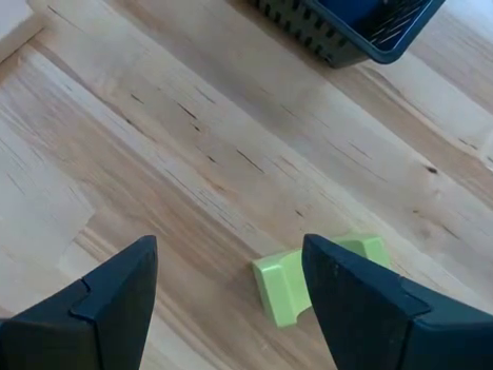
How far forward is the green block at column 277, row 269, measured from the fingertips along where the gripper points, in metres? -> Approximately 0.045 m.
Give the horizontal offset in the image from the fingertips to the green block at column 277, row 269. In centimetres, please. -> 2.7 cm right, more or less.
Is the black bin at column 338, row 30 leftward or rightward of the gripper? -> Right, as far as I can tell.
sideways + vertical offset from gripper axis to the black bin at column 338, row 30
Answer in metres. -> Shift 0.050 m right and 0.070 m up.
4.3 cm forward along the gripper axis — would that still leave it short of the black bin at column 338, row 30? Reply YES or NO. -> YES
